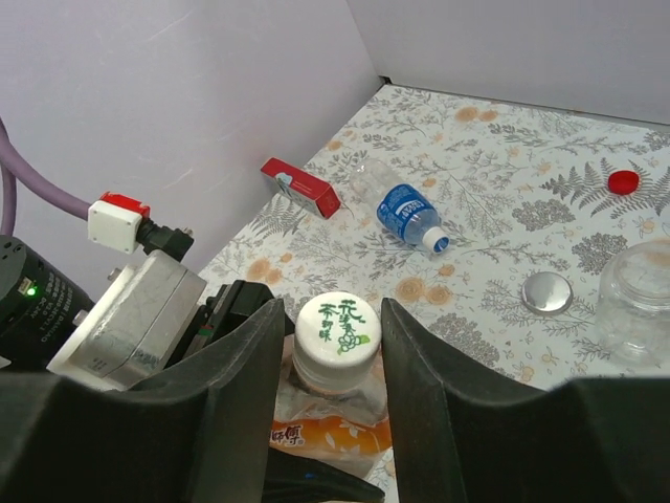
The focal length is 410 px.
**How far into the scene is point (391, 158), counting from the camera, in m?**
0.733 metres

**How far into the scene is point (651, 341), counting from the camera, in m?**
0.378 metres

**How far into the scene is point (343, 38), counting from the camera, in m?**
0.829 metres

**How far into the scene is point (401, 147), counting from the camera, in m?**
0.738 metres

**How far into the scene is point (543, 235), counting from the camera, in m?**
0.520 metres

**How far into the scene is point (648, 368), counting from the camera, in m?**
0.393 metres

